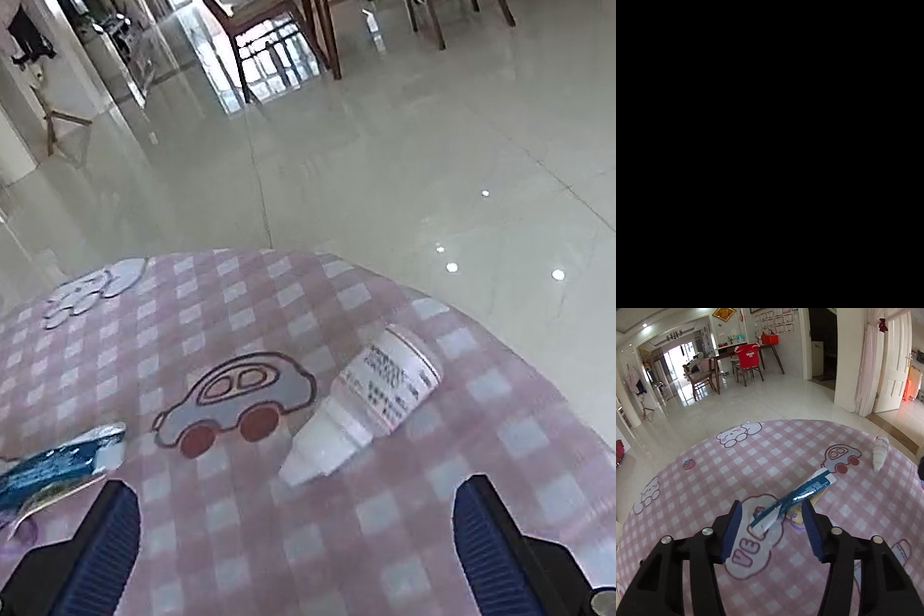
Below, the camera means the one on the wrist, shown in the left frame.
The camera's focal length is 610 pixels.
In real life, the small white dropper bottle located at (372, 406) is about 6 cm long.
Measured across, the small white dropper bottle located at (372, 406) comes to 2 cm.
